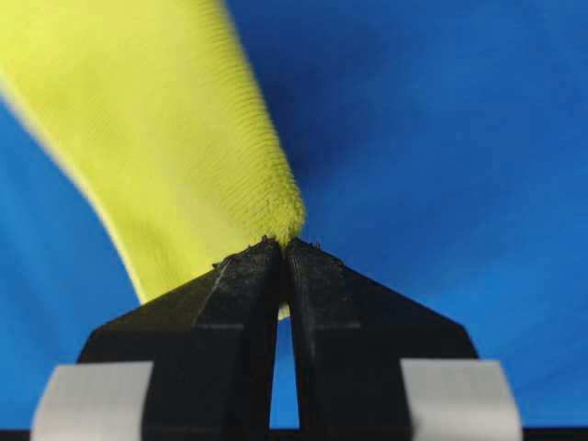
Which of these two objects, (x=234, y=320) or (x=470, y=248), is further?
(x=470, y=248)

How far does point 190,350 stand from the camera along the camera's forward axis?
0.258 feet

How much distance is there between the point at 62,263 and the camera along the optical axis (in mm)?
270

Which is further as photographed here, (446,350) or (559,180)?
(559,180)

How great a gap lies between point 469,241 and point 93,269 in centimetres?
17.0

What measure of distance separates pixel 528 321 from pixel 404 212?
0.073 m

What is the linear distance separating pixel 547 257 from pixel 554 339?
0.120 feet

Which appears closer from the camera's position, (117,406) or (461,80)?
(117,406)

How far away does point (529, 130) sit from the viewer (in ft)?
0.880

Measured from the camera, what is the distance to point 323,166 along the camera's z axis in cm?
27.7

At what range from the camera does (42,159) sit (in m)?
0.267

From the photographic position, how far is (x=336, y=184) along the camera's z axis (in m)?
0.277

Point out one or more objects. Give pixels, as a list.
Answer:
- yellow towel (155, 137)

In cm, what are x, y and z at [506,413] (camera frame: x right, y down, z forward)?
(2.5, 2.2, 7.0)

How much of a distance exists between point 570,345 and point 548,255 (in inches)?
1.61

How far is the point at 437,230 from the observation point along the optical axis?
27.3 centimetres

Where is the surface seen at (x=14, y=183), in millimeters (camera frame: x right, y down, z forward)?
(-125, -21, 270)

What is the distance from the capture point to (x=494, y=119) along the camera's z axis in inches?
10.61
